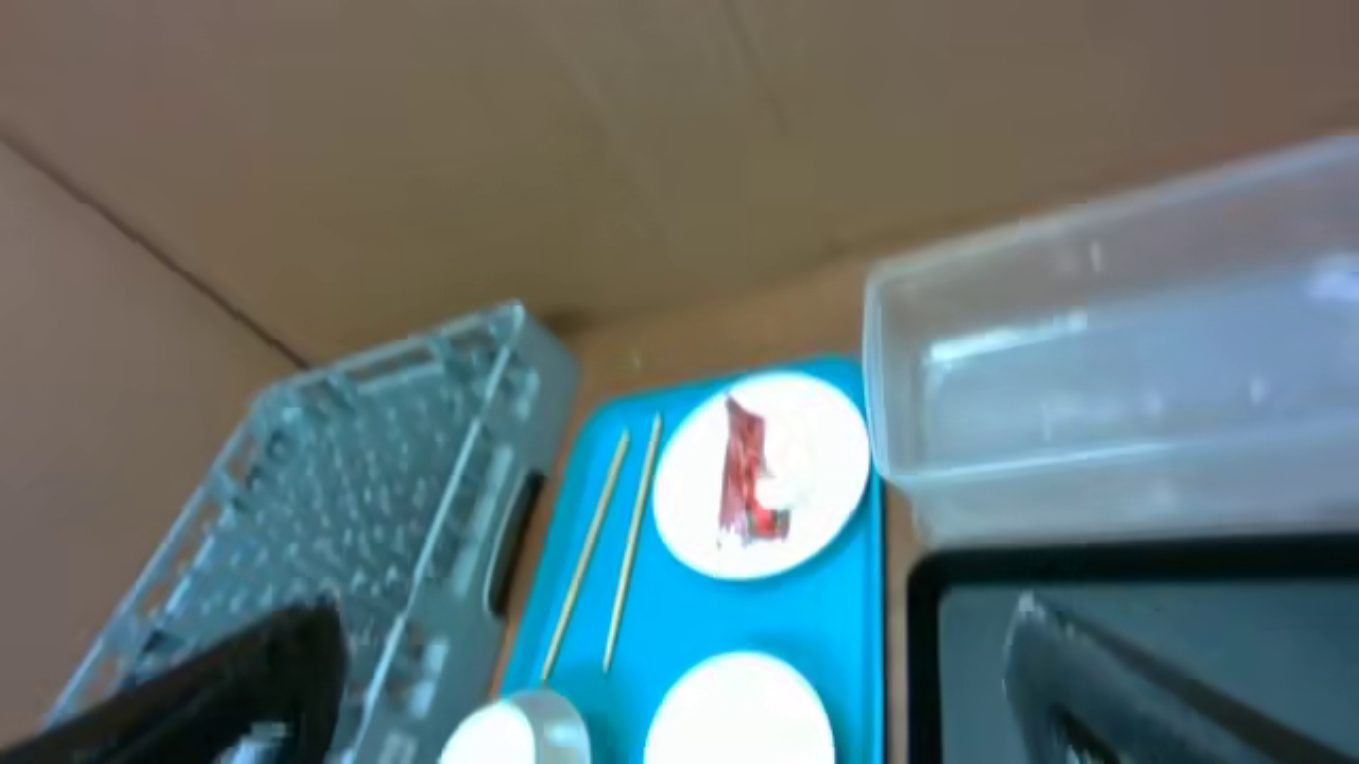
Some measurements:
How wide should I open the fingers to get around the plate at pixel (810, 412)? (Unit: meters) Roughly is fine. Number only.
0.19

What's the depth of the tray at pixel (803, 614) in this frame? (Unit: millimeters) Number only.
480

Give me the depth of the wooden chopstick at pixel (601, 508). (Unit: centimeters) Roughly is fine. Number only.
63

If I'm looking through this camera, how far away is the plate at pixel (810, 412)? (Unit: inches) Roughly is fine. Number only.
23

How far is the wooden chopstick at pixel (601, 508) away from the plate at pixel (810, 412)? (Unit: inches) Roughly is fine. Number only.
8

